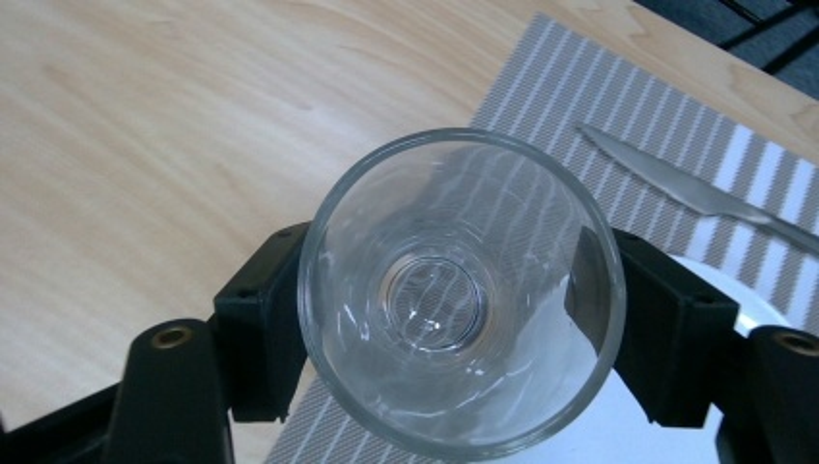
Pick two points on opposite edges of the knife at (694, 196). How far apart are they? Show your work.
Physical span ≈ 2.0 cm
Opposite edges: (689, 207), (703, 179)
Apparent span = √((703 - 689)² + (207 - 179)²) = 31 px
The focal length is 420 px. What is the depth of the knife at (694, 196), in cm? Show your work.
Depth = focal length · physical span / apparent span = 420 · 2.0 / 31 = 27.1 cm
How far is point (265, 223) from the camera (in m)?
0.233
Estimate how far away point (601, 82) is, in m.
0.272
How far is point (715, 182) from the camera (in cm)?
26.1
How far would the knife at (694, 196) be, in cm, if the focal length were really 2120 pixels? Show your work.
Depth = focal length · physical span / apparent span = 2120 · 2.0 / 31 = 136.8 cm
